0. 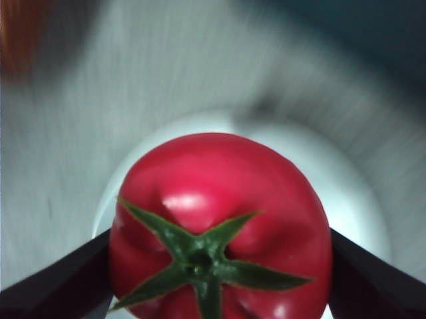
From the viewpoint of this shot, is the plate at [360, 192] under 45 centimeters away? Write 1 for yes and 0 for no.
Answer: 1
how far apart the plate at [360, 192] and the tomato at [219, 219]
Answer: Roughly 14.1 centimeters.
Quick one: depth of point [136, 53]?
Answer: Roughly 20.0 centimeters.
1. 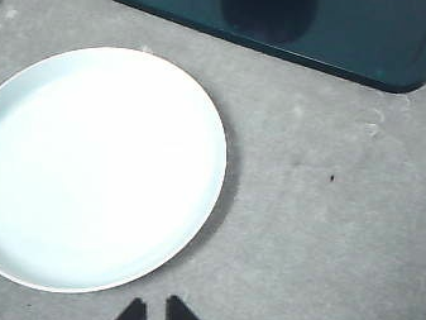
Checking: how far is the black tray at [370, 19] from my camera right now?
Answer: Roughly 43.8 centimeters.
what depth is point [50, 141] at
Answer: Roughly 39.4 centimeters.
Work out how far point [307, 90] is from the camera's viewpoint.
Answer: Roughly 41.4 centimeters.
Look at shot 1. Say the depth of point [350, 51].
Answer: Roughly 42.4 centimeters.
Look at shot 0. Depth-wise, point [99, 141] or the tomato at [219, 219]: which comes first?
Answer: The tomato at [219, 219].
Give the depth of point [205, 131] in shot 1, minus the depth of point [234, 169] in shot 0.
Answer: 30.7 centimeters.
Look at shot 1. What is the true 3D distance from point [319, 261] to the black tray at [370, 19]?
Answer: Roughly 19.3 centimeters.
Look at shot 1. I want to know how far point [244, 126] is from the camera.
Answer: Roughly 40.0 centimeters.
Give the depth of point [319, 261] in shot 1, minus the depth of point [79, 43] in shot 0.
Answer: 14.4 centimeters.
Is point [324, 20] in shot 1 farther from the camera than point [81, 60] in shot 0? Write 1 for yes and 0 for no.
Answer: 1
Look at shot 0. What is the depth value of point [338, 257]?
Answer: Roughly 9.4 centimeters.
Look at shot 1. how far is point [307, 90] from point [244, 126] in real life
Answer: Roughly 5.3 centimeters.
